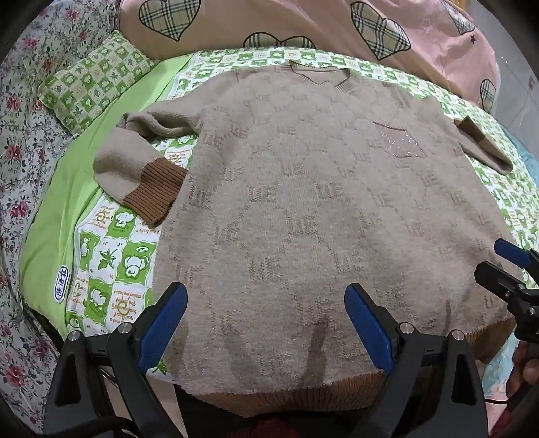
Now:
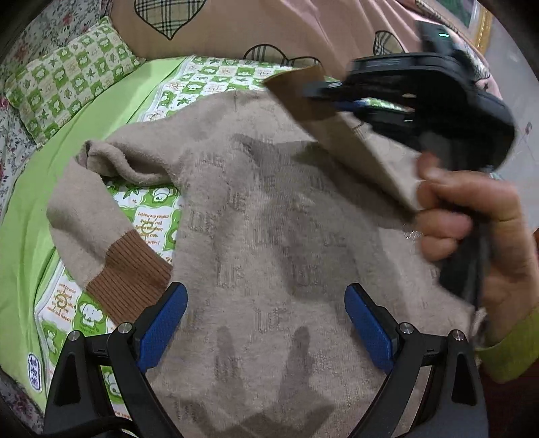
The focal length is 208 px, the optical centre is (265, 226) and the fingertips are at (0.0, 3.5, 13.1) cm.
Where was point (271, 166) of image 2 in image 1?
[267, 112]
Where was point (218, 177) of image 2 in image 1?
[225, 118]
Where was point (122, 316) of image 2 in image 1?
[149, 213]
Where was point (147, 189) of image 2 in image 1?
[173, 138]
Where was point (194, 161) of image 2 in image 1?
[207, 111]
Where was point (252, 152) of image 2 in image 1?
[252, 105]
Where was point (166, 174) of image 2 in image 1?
[187, 125]
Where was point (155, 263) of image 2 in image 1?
[179, 170]
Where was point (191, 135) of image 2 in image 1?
[205, 101]
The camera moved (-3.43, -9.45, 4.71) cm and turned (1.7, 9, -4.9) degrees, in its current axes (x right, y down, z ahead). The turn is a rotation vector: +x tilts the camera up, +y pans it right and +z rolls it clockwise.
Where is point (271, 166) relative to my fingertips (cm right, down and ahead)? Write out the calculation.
Same point in image 1: (267, 112)
Lens distortion: too large to triangulate
Estimated depth ≈ 22.8 cm
Right of the camera ≈ 0.7 cm
Down from the camera ≈ -6.8 cm
Offset = (right, down, depth) - fingertips = (0.7, -6.8, 22.8) - (0.0, 3.5, 13.1) = (0.7, -10.3, 9.7) cm
Between the fingers? no
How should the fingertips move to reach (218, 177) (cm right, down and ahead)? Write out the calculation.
Same point in image 1: (225, 118)
Lens distortion: too large to triangulate
Estimated depth ≈ 19.2 cm
Right of the camera ≈ -4.5 cm
Down from the camera ≈ -4.6 cm
Offset = (right, down, depth) - fingertips = (-4.5, -4.6, 19.2) - (0.0, 3.5, 13.1) = (-4.5, -8.1, 6.1) cm
Between the fingers? no
